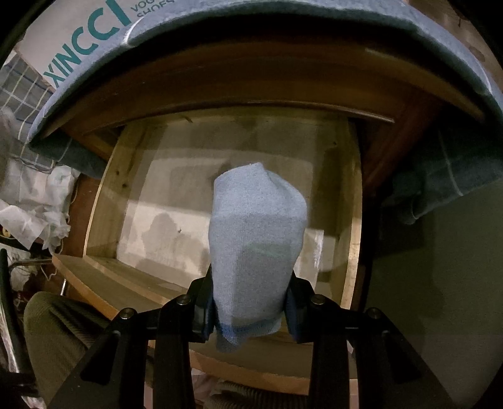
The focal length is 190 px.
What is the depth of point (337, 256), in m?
0.20
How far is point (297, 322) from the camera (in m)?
0.07
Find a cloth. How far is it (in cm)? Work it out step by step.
Pixel: (259, 216)
Edge pixels: (210, 253), (294, 263)
Size in pixels = sqrt((294 - 210)^2 + (263 - 253)^2) = 85 px
Real size ≈ 4.3 cm
Depth = focal length * real size / size in pixels = 190 * 4.3 / 85 = 9.6 cm
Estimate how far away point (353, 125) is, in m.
0.19
